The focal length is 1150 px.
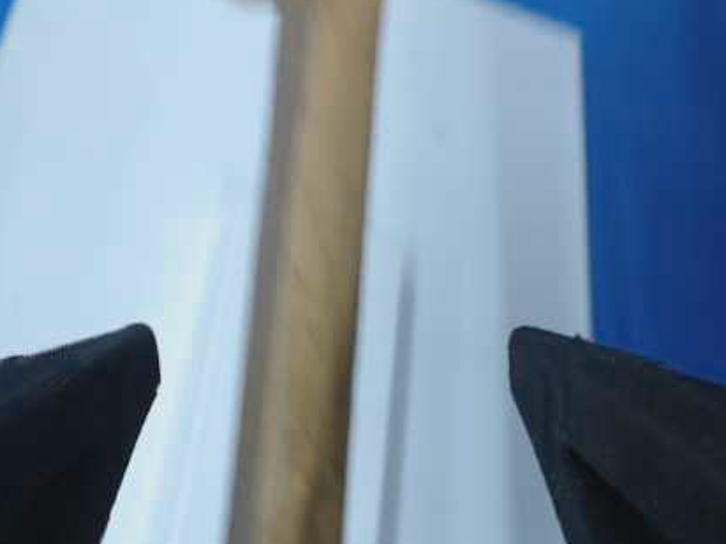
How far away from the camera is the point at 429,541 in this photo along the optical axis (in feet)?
1.115

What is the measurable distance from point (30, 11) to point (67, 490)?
0.288 m

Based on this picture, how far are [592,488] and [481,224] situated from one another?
0.941 ft

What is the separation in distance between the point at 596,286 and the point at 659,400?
31.9 cm

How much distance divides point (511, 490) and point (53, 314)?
0.150 m

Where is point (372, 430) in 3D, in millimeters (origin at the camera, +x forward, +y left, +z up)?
(350, -3, -49)

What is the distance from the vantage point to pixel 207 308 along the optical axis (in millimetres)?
350

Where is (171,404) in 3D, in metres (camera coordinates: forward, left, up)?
(0.330, 0.055, -0.038)

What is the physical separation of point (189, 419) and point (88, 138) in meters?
0.099

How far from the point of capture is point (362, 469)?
34.2 centimetres

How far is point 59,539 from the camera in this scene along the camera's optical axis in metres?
0.125

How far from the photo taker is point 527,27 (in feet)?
1.565

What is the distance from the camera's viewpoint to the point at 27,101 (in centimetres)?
36.3

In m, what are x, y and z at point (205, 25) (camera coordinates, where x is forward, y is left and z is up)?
(0.408, 0.056, 0.088)

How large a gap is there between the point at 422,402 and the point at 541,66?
6.77 inches

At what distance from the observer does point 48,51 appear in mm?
376

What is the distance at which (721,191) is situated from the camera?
1.548 feet

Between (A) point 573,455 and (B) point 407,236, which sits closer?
(A) point 573,455

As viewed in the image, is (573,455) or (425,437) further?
(425,437)

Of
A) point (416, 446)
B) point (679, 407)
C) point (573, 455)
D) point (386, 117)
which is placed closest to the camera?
point (679, 407)

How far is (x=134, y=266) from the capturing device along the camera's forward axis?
348 mm

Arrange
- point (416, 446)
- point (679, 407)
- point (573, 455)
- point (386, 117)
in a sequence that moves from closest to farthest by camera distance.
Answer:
point (679, 407)
point (573, 455)
point (416, 446)
point (386, 117)
